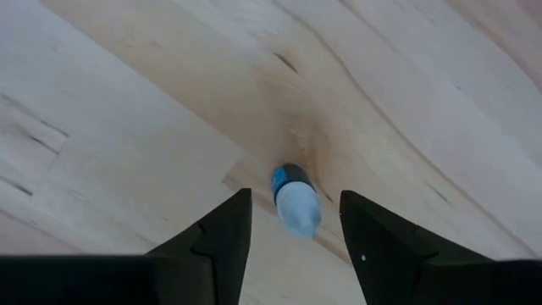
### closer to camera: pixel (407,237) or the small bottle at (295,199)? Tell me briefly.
Pixel (407,237) is closest.

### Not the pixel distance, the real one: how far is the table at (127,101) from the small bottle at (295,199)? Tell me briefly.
~8.3 centimetres

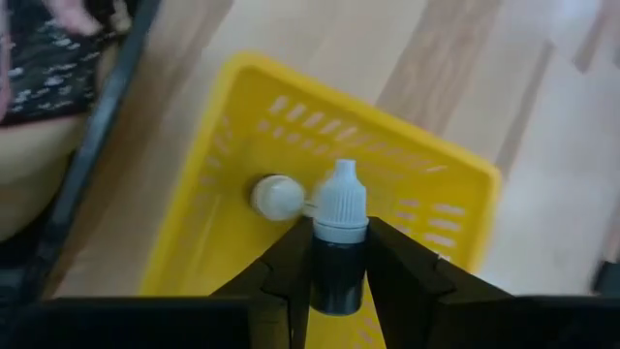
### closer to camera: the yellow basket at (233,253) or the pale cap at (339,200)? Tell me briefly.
The pale cap is closest.

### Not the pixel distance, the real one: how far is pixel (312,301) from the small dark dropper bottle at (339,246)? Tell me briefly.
~2.0 centimetres

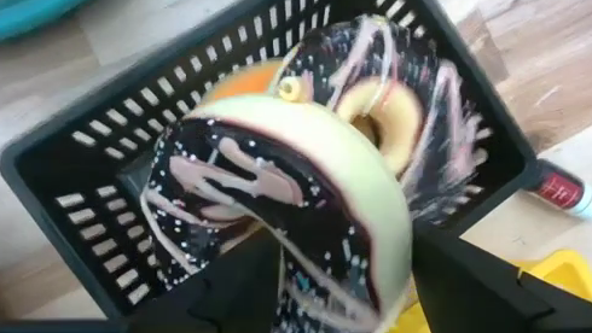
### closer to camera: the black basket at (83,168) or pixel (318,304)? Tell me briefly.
Pixel (318,304) is closest.

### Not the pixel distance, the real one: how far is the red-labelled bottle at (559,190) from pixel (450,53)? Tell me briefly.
~10.0 centimetres

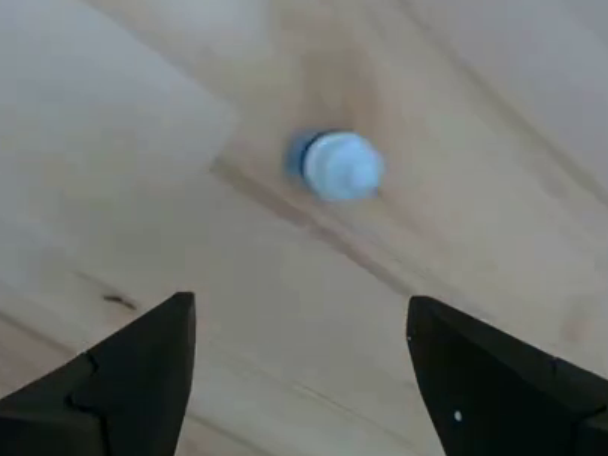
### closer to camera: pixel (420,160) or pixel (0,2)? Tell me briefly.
Pixel (0,2) is closest.

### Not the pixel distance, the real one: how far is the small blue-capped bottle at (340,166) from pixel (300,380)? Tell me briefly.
~7.6 centimetres

